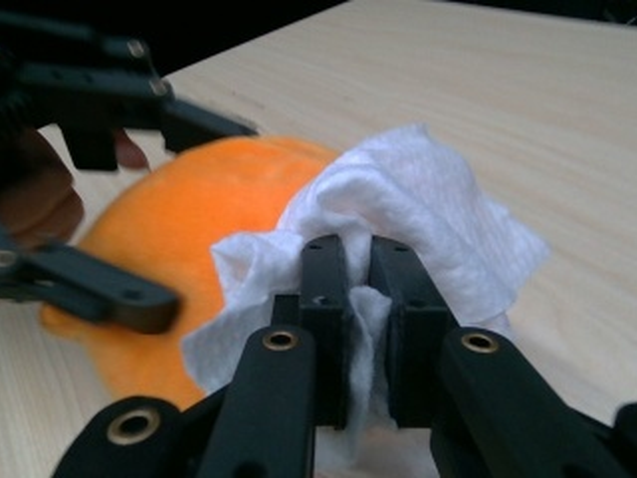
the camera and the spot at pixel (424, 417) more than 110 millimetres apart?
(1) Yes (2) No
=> 2
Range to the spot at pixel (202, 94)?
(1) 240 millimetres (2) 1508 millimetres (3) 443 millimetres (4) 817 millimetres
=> 3
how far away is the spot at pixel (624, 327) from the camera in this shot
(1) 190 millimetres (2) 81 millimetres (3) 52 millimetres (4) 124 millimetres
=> 1
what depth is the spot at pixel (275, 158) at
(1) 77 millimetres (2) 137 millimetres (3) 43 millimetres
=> 2
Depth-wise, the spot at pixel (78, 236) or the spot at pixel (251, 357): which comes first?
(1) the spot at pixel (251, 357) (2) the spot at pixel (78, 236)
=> 1
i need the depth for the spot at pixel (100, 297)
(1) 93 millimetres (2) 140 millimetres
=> 1
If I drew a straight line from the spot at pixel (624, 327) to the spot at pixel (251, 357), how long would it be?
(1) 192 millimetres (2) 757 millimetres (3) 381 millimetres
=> 1
